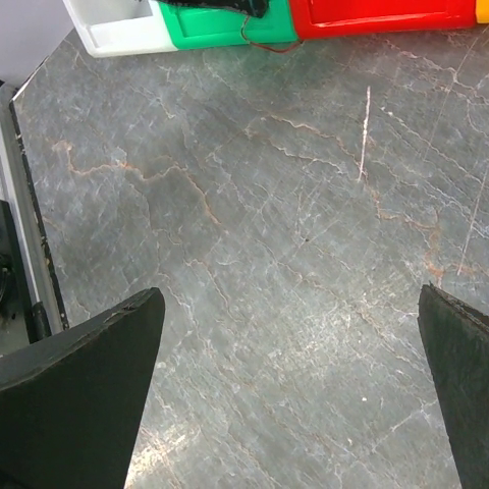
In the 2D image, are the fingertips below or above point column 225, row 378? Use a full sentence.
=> The fingertips appear above point column 225, row 378 in the 2D image.
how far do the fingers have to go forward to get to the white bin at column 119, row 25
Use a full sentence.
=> Measured along the approach axis, the fingertips are short of the white bin by 0.323 m.
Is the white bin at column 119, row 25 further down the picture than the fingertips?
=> No.
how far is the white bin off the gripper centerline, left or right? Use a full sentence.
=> The off-center distance of the white bin from the gripper centerline is 0.155 m to the left.
